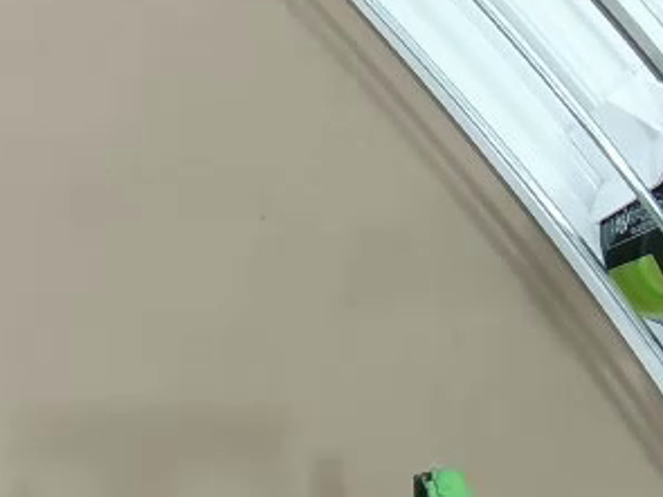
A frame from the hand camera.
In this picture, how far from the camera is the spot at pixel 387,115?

approx. 26.2 cm

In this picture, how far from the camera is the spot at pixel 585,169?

approx. 25.5 cm

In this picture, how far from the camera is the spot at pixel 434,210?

approx. 25.8 cm

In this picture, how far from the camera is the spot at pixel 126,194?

approx. 25.4 cm

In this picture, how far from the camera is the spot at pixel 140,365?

approx. 24.6 cm

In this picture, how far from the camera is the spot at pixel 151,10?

approx. 26.4 cm

